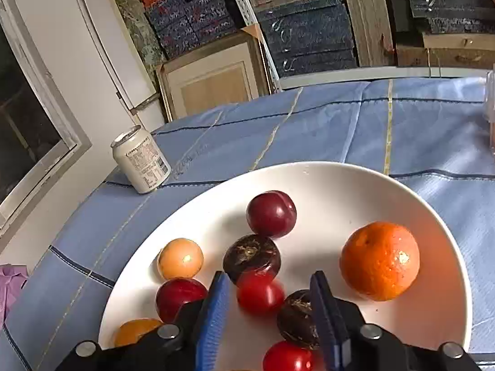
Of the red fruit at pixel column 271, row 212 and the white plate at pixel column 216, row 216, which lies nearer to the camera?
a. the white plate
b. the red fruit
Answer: b. the red fruit
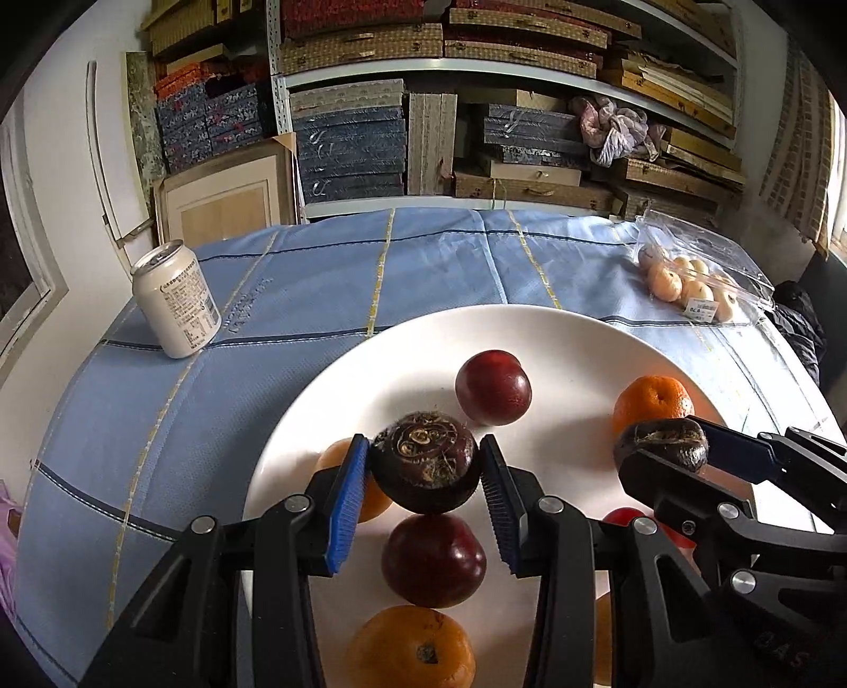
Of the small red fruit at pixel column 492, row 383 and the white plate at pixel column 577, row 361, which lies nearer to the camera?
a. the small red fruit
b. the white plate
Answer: a. the small red fruit
